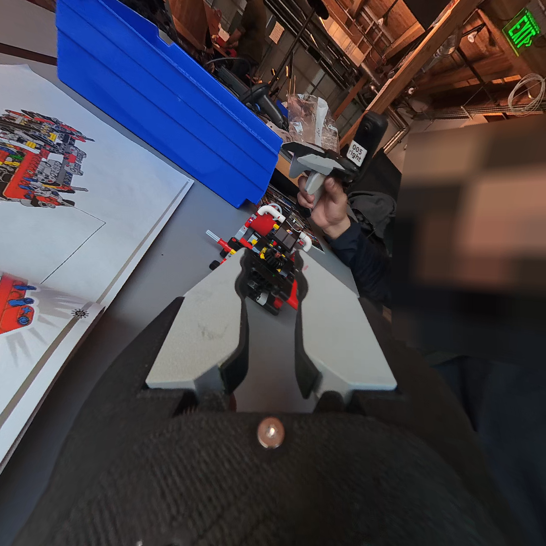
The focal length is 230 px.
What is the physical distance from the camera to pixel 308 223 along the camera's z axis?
563 millimetres

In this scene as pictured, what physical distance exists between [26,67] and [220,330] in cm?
37.8

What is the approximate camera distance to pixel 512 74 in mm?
3230

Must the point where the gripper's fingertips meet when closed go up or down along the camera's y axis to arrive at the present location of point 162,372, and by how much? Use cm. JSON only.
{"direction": "down", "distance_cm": 4.4}

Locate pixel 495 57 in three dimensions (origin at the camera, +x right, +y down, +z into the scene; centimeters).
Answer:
(347.2, -337.0, 357.4)

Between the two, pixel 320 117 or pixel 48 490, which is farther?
pixel 320 117

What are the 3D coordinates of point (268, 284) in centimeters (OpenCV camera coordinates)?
(-0.4, 1.1, 20.9)

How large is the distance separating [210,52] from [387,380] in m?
1.165

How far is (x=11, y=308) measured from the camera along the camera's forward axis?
0.297 feet

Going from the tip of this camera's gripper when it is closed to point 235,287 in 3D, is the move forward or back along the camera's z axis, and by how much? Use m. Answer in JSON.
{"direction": "back", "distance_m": 0.053}

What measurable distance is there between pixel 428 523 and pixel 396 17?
7157mm

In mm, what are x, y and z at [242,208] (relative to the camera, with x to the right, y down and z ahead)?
(-50, -107, 377)

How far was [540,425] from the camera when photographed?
224mm

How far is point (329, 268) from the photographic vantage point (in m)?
0.457

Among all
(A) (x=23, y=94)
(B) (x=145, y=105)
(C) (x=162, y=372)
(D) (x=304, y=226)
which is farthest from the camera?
(D) (x=304, y=226)

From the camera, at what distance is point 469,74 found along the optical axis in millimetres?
3986

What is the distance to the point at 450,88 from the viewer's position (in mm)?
4543

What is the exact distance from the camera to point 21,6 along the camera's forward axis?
35.0cm

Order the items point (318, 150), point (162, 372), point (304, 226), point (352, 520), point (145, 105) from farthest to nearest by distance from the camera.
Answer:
1. point (304, 226)
2. point (318, 150)
3. point (145, 105)
4. point (162, 372)
5. point (352, 520)

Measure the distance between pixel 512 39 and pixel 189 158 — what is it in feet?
14.305

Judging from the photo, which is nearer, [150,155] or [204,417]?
[204,417]

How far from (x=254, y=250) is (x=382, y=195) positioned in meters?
1.113

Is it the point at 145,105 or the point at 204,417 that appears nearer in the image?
the point at 204,417

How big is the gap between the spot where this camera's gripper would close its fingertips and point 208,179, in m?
0.240

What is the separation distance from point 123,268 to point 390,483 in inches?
7.16

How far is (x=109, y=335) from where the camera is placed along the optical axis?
0.442 ft

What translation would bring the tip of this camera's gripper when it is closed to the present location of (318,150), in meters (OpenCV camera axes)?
(0.077, -0.192, 0.236)
